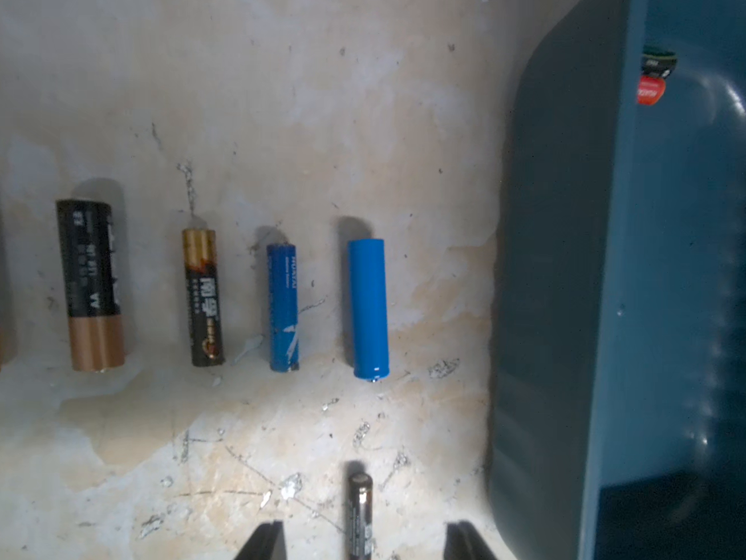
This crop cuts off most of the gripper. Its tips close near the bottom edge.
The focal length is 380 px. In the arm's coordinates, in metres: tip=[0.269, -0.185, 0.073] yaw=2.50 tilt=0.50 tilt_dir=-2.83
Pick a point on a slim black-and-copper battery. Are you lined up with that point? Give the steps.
Slim black-and-copper battery: at (200, 240)
Going straight down, the gripper lands at: (330, 447)
Error right in the image ≈ -0.044 m
Error up in the image ≈ 0.074 m
Image right, in the arm's axes = (cos(yaw), sin(yaw)) = (cos(2.50), sin(2.50)) = (-0.801, 0.598)
Image up, in the arm's axes = (-sin(yaw), cos(yaw)) = (-0.598, -0.801)
Move = error right × image right + error up × image up = -0.044 × (-0.801, 0.598) + 0.074 × (-0.598, -0.801) = (-0.009, -0.086) m
Goal = tip + move = (0.269, -0.185) + (-0.009, -0.086) = (0.260, -0.271) m
Distance to move = √((-0.009)² + (-0.086)²) = 0.086 m
Lined up (within 0.02 m)? 0.086 ≥ 0.02, so no
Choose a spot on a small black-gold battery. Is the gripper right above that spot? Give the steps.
Small black-gold battery: at (360, 483)
Going straight down, the gripper lands at: (330, 447)
Error right in the image ≈ 0.010 m
Error up in the image ≈ -0.012 m
Image right, in the arm's axes = (cos(yaw), sin(yaw)) = (cos(2.50), sin(2.50)) = (-0.801, 0.598)
Image up, in the arm's axes = (-sin(yaw), cos(yaw)) = (-0.598, -0.801)
Move = error right × image right + error up × image up = 0.010 × (-0.801, 0.598) + (-0.012) × (-0.598, -0.801) = (-0.001, 0.016) m
Goal = tip + move = (0.269, -0.185) + (-0.001, 0.016) = (0.268, -0.169) m
Distance to move = √((-0.001)² + 0.016²) = 0.016 m
Lined up (within 0.02 m)? 0.016 < 0.02, so yes
